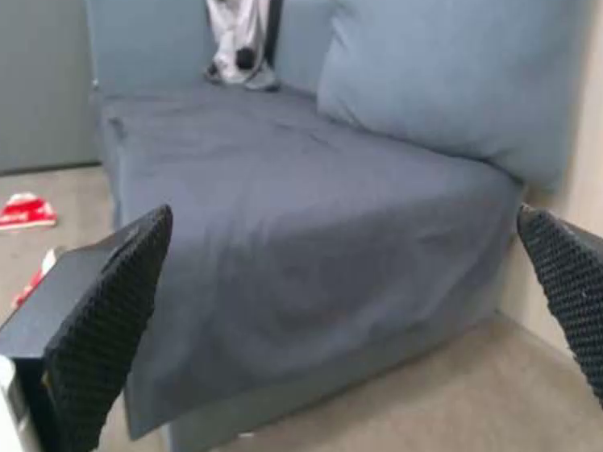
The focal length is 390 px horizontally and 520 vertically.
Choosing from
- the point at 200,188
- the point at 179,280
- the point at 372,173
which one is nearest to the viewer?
the point at 179,280

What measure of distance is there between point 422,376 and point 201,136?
1.950 feet

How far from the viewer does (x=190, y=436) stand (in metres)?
0.598

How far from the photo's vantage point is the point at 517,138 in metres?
0.750

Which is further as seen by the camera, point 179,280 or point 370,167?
point 370,167

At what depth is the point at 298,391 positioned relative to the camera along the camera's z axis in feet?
2.224

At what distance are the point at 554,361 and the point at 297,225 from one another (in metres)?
0.652

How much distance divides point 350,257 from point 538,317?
56.3cm

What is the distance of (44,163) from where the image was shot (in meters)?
1.678

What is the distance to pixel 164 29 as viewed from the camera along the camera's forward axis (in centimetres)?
160.1

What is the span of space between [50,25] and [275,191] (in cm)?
143.5

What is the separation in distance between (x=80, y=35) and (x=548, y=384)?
5.948ft

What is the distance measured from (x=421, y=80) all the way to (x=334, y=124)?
9.79 inches

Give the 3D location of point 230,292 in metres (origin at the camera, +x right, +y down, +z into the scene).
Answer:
(-0.091, 0.063, 0.510)

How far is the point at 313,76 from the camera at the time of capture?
1.310m

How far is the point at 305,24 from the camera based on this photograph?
1.309 meters

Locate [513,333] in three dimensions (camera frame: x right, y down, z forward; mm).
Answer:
(494, 189, 911)

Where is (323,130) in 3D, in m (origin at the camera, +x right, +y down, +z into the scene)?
(0.055, -0.176, 0.965)

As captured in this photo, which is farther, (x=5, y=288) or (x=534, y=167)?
(x=5, y=288)

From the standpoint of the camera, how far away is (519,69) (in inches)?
28.24

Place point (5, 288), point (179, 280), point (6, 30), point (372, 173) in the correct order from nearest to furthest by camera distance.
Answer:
point (179, 280)
point (372, 173)
point (5, 288)
point (6, 30)

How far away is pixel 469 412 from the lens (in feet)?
2.355
